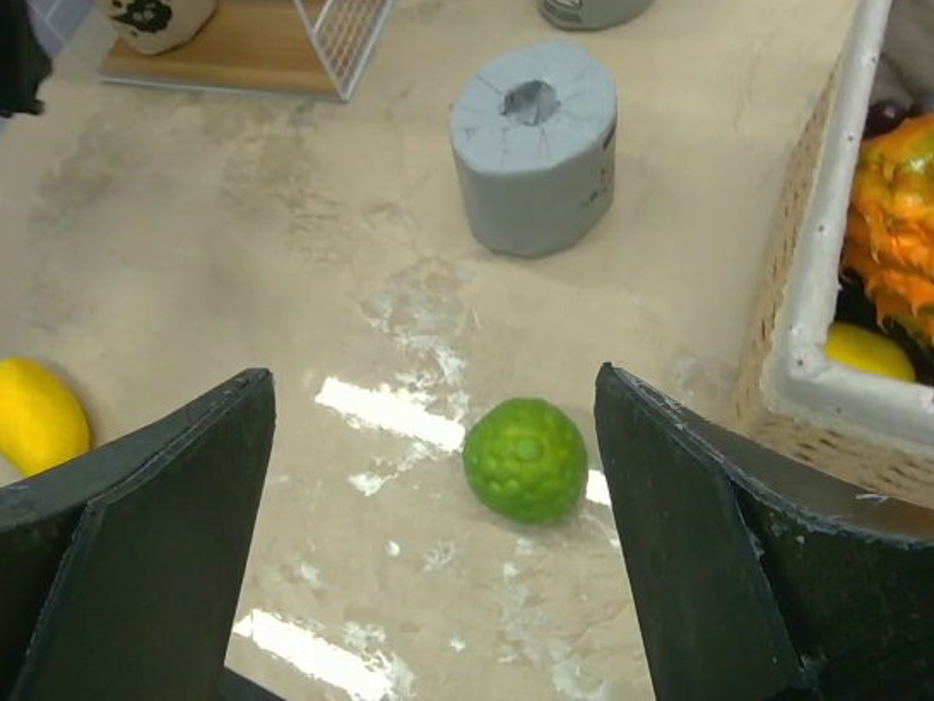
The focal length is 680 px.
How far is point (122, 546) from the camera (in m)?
0.080
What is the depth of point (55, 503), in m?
0.075
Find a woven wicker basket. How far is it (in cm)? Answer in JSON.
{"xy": [890, 436], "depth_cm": 26.3}
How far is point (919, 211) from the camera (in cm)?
28.0
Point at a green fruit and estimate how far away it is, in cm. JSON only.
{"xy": [524, 453], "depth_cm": 37.9}
